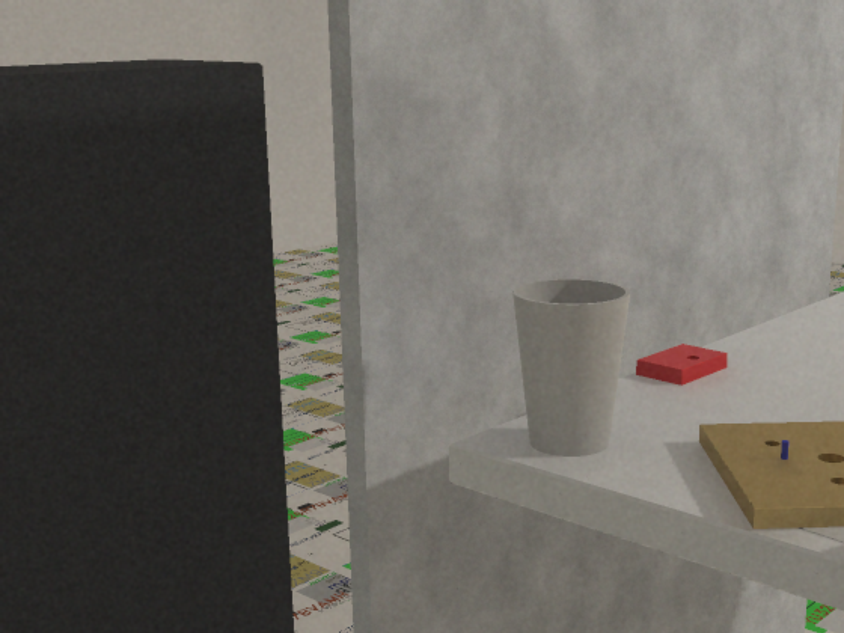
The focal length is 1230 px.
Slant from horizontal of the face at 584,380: 84°
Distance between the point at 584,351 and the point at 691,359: 0.222 m
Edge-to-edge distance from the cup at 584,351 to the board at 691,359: 0.130 m
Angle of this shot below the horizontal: 14°
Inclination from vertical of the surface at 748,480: 89°
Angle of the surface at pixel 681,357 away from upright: 89°
